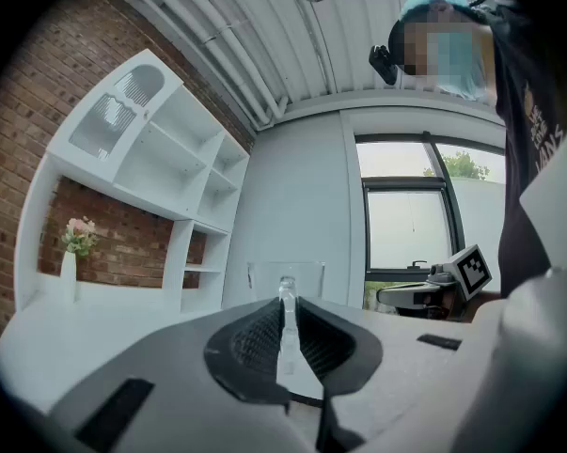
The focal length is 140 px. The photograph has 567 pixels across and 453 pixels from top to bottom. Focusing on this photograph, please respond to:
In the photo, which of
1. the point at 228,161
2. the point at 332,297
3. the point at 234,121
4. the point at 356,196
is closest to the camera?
the point at 332,297

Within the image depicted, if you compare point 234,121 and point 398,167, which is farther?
point 234,121

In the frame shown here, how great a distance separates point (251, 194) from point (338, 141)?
1.001 m

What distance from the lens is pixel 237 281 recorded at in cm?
118.0

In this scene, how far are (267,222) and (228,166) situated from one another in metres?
0.596

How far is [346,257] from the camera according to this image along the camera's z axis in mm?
905

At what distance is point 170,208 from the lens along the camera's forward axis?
563 millimetres

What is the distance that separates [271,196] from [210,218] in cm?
56.5

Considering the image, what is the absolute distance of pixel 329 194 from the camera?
42.51 inches

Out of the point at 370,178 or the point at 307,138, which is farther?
the point at 307,138

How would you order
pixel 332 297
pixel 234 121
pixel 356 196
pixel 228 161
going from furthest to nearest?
pixel 234 121, pixel 228 161, pixel 356 196, pixel 332 297

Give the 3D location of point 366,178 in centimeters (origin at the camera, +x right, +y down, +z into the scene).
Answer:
(79.5, -47.0, 121.6)

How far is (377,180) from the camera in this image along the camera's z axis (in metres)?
1.169

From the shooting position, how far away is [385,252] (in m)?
1.040

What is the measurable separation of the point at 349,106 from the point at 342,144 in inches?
22.35

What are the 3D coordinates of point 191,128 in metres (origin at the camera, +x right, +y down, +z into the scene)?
(-0.645, -0.689, 0.778)

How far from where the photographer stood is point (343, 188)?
3.431 ft

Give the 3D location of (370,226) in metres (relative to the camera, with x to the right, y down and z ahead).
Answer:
(0.772, 0.003, 1.137)

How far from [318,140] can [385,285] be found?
1468 mm

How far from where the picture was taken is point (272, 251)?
1.132 metres

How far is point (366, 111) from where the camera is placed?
1.156m

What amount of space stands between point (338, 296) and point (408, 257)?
0.725 m

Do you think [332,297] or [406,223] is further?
[406,223]
